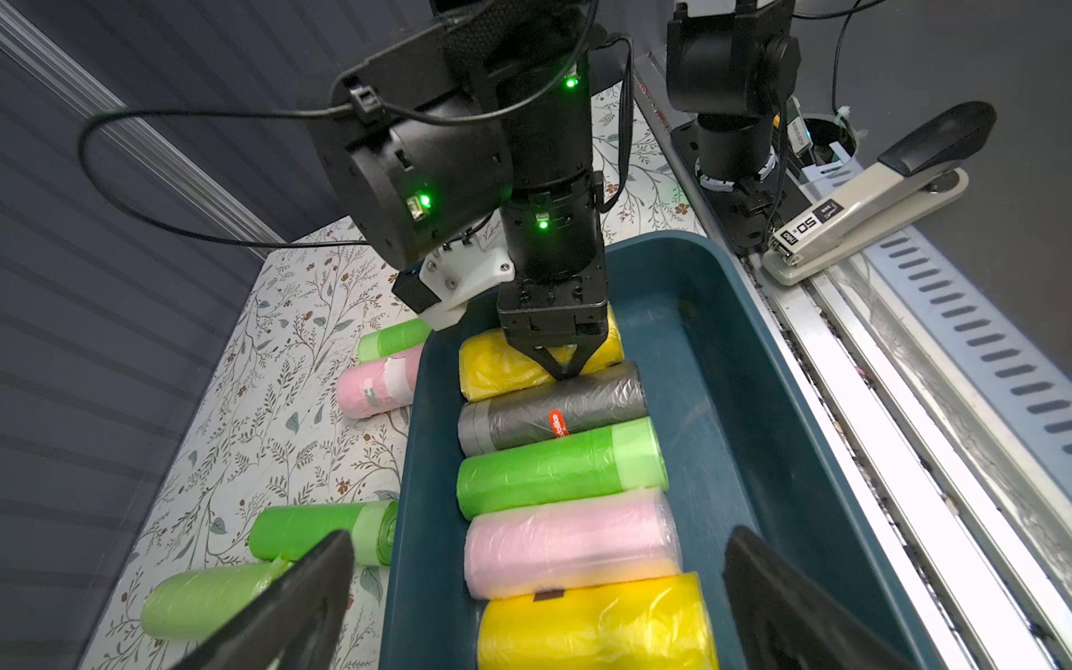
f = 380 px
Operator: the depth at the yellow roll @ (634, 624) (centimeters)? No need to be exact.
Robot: about 19 cm
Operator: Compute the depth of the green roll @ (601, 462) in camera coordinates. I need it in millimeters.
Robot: about 242 mm
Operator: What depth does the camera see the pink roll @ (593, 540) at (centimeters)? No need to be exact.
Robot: about 21 cm
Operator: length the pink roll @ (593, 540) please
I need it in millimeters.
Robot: about 130 mm
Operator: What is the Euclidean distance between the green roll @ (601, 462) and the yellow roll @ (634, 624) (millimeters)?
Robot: about 80 mm
